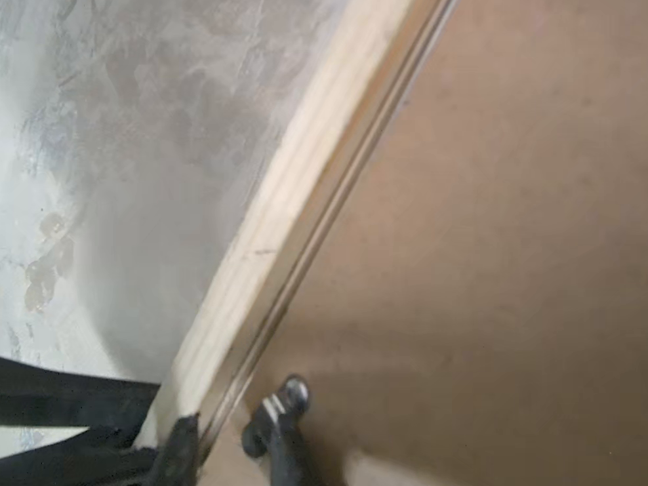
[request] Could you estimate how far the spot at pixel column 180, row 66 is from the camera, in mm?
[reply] The camera is 157 millimeters from the spot at pixel column 180, row 66.
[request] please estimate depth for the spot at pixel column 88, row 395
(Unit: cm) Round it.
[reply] 11 centimeters.
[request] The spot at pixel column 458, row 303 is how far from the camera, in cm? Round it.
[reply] Close to 10 centimeters.
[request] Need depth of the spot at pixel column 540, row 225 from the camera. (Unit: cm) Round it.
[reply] Depth: 9 centimeters.
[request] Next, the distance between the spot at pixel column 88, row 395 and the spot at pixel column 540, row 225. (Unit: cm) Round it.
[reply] 11 centimeters or so.
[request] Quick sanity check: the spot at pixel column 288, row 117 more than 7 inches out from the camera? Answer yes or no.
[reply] No
